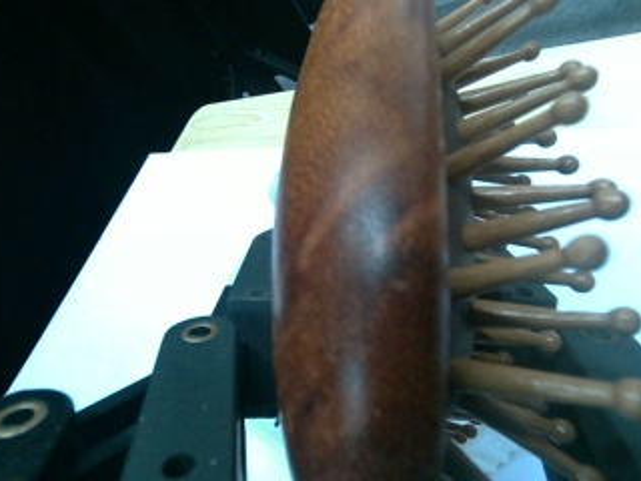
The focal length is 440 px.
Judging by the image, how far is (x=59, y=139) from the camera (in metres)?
1.09

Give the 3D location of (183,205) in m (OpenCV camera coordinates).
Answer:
(-0.143, -0.037, 0.458)

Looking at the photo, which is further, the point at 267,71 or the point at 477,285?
the point at 267,71

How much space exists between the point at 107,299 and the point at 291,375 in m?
0.45

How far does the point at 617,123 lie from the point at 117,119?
3.970 feet

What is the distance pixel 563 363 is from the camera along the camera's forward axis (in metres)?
0.07

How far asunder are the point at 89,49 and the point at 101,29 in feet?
0.21

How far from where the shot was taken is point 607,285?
0.21 meters

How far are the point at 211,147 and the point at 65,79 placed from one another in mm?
802

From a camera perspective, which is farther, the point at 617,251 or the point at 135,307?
the point at 135,307

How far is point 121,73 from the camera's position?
1.19 m

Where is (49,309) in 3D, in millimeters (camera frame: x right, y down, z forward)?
(-703, 179, 1134)

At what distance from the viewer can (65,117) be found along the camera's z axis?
42.87 inches

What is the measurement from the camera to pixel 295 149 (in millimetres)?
60

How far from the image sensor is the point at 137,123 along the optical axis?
123.7cm

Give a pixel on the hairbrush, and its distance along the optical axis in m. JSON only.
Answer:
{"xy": [361, 263], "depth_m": 0.052}

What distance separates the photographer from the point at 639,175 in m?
0.23

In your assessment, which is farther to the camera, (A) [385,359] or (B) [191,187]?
(B) [191,187]
